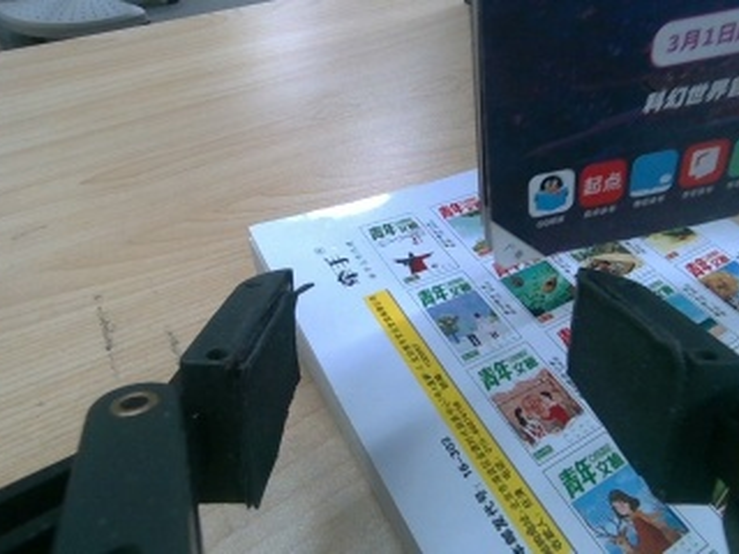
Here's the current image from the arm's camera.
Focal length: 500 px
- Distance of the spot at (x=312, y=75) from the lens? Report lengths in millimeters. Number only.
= 328
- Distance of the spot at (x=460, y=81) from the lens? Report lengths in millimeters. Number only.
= 324
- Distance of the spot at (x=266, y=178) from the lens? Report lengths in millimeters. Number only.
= 252
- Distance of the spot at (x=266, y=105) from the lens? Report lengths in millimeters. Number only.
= 301
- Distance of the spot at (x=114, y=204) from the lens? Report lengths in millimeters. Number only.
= 238
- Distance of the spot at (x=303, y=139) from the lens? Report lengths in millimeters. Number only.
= 276
